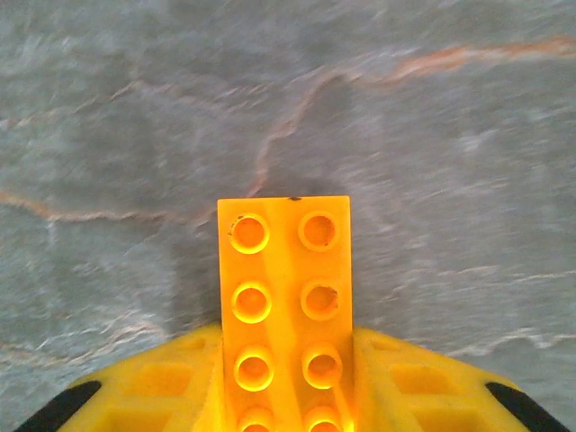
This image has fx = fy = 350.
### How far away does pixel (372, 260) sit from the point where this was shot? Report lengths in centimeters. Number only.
10.0

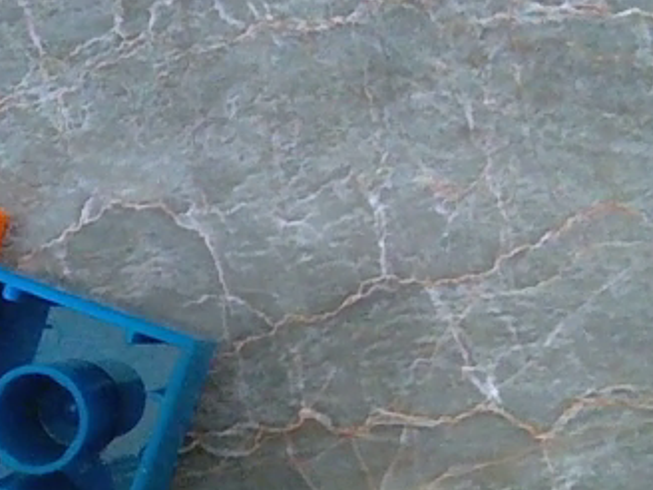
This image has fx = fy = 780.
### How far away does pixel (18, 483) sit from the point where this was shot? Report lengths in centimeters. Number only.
8.9

